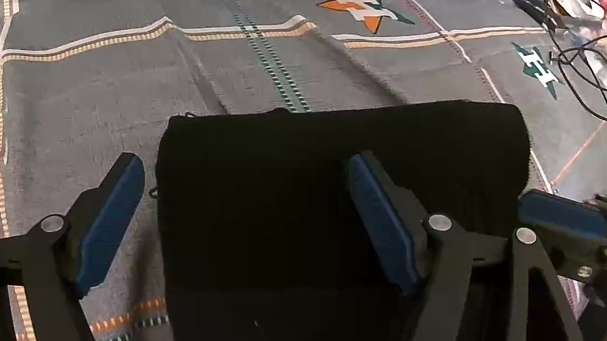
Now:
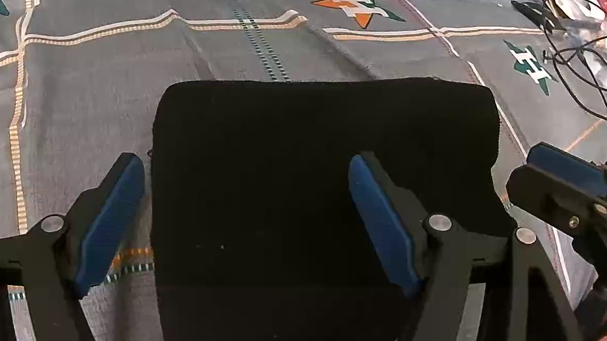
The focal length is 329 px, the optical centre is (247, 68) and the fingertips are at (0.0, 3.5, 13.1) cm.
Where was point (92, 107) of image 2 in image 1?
[81, 137]
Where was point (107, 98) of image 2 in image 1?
[97, 125]
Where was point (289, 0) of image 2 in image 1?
[292, 3]
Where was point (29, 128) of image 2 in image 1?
[11, 164]
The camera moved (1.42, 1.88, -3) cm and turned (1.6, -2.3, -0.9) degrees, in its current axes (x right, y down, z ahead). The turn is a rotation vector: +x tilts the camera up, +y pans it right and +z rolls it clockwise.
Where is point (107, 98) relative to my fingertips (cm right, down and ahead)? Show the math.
In image 1: (97, 125)
Lens distortion: too large to triangulate
Estimated depth ≈ 22.5 cm
Right of the camera ≈ -10.3 cm
Down from the camera ≈ 2.1 cm
From the fingertips = (right, down, depth) − fingertips = (-10.3, 2.1, 22.5) − (0.0, 3.5, 13.1) = (-10.3, -1.4, 9.4) cm
Would the fingertips close on that exact spot? no
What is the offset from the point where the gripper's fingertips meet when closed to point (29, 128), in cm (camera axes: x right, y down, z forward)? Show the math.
In image 1: (11, 164)
Lens distortion: too large to triangulate
Estimated depth ≈ 19.6 cm
Right of the camera ≈ -15.7 cm
Down from the camera ≈ 4.3 cm
From the fingertips = (right, down, depth) − fingertips = (-15.7, 4.3, 19.6) − (0.0, 3.5, 13.1) = (-15.7, 0.8, 6.5) cm
Would the fingertips close on that exact spot? no
